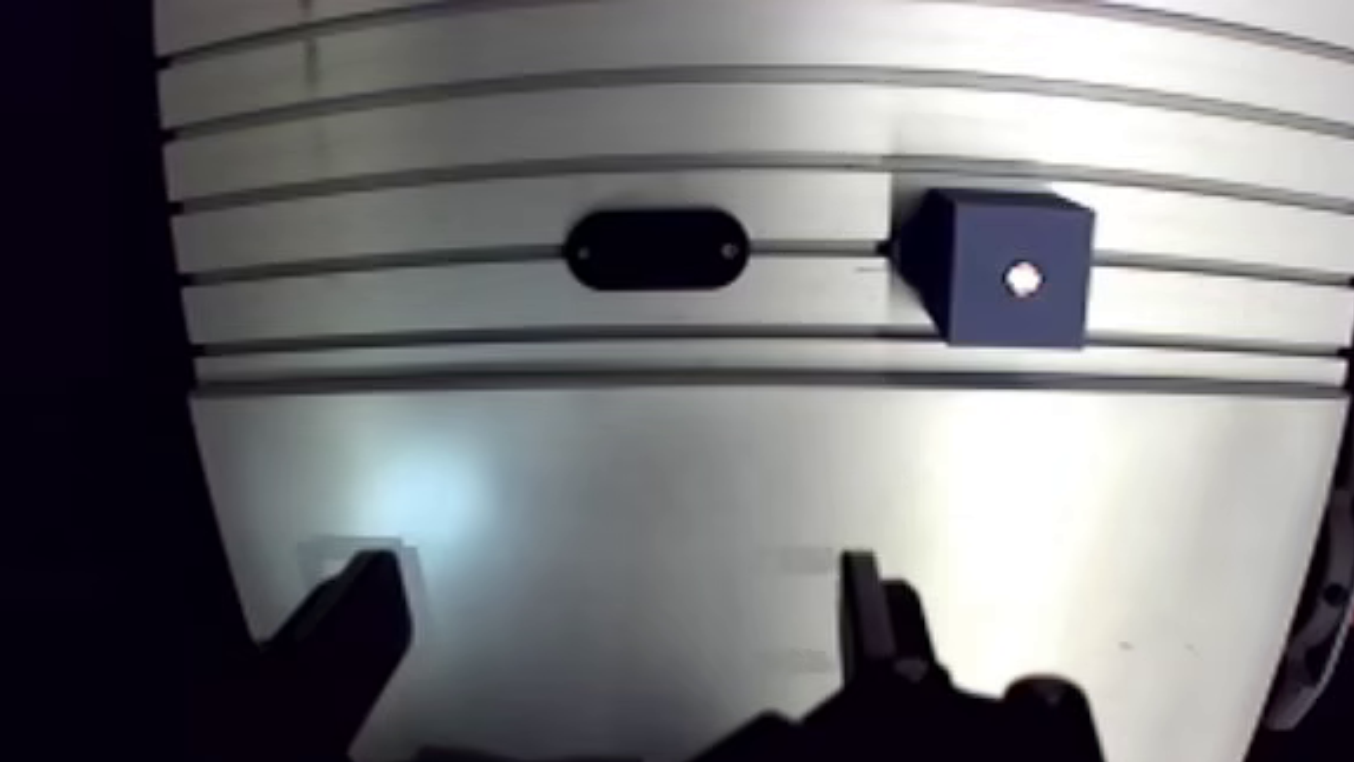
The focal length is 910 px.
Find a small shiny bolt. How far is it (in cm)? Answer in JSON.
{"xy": [1022, 279], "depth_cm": 44.1}
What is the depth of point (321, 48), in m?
0.447
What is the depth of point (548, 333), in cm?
52.8
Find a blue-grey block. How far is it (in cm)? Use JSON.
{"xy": [977, 232], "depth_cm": 43.3}
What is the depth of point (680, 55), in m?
0.459
